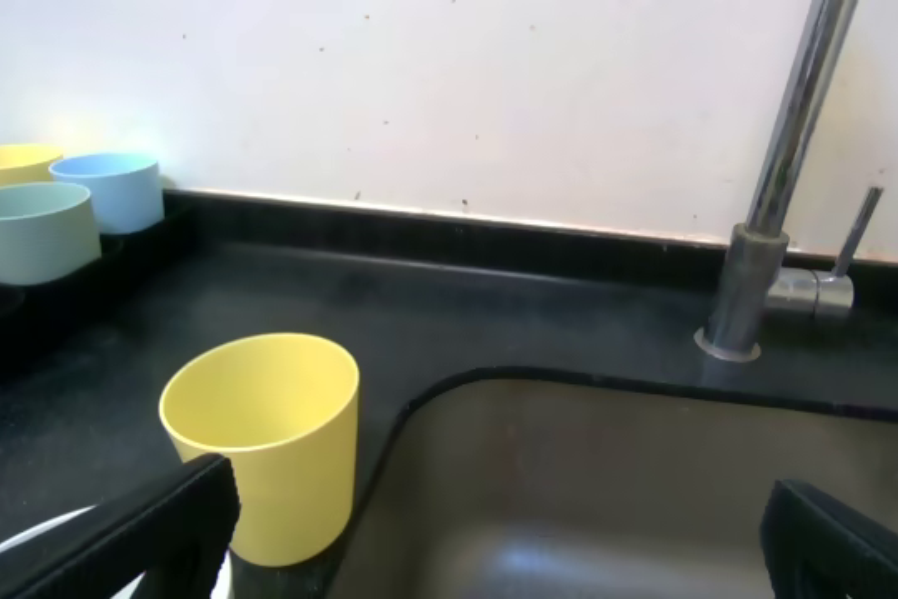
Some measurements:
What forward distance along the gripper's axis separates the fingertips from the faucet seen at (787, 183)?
About 28.9 centimetres

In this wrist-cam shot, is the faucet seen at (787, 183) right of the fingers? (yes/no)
Yes

